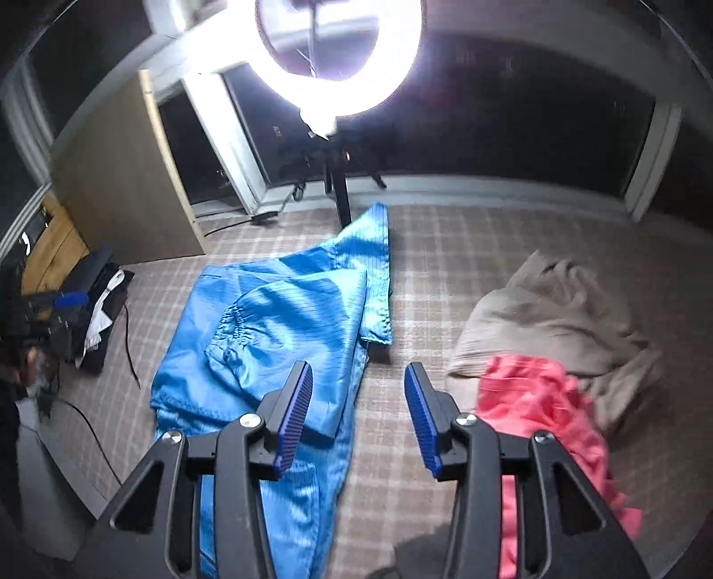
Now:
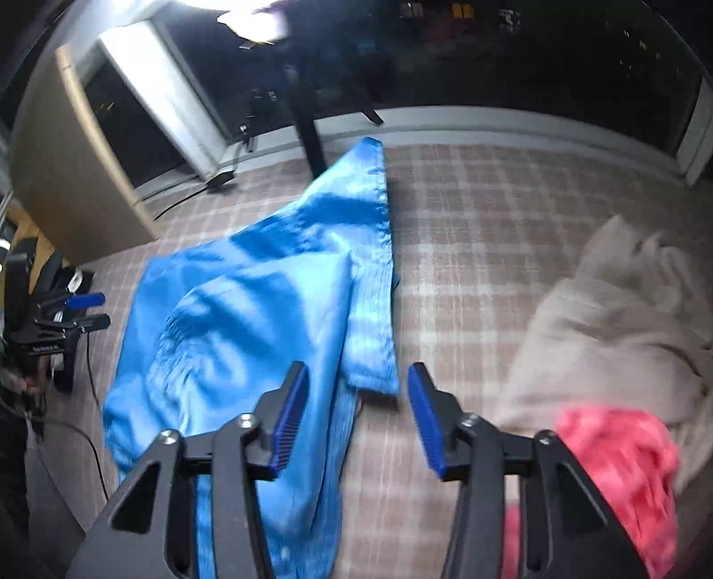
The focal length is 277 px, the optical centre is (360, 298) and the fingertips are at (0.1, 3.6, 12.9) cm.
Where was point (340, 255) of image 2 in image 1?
[361, 272]
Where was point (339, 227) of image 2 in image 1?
[359, 257]
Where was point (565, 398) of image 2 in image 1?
[492, 353]
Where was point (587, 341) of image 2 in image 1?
[508, 323]
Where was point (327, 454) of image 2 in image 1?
[347, 392]
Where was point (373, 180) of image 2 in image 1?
[380, 230]
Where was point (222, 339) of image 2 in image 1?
[276, 322]
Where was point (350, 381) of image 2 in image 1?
[365, 338]
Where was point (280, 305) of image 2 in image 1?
[324, 297]
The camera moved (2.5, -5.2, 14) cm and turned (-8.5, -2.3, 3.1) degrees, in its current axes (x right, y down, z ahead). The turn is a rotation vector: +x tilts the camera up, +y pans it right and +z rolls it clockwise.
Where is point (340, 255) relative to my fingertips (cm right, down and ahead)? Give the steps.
Same point in image 1: (361, 272)
Lens distortion: small
With the camera's turn undone = (361, 272) rotated by (8.5, 2.3, -3.1) degrees = (370, 229)
Disparity in x = 370 - 340 = 30 px
Pixels from centre = 370 - 360 = 10 px
Depth = (focal length * move right - pixels from centre * move ahead) / disparity = (277 * 2.5 - 10 * 14) / 30 = (692.5 - 140) / 30 = 552.5 / 30 = 18.4 cm
Right of the camera = (x - centre x) * depth / focal length = (340 - 360) * 18.4 / 277 = -1.3 cm
Down from the camera = (y - centre y) * depth / focal length = (255 - 298) * 18.4 / 277 = -2.9 cm
Offset = (right, down, depth) - fingertips = (-1.3, -2.9, 18.4) - (0.1, 3.6, 12.9) = (-1.4, -6.5, 5.5) cm
Between the fingers? no
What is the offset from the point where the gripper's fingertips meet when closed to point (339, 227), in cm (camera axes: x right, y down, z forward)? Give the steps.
Same point in image 1: (359, 257)
Lens distortion: small
With the camera's turn undone = (359, 257) rotated by (8.5, 2.3, -3.1) degrees = (367, 214)
Disparity in x = 367 - 339 = 28 px
Pixels from centre = 367 - 360 = 7 px
Depth = (focal length * move right - pixels from centre * move ahead) / disparity = (277 * 2.5 - 7 * 14) / 28 = (692.5 - 98) / 28 = 594.5 / 28 = 21.2 cm
Right of the camera ~ -1.7 cm
Down from the camera ~ -5.6 cm
Offset = (right, down, depth) - fingertips = (-1.7, -5.6, 21.2) - (0.1, 3.6, 12.9) = (-1.8, -9.2, 8.3) cm
Between the fingers? no
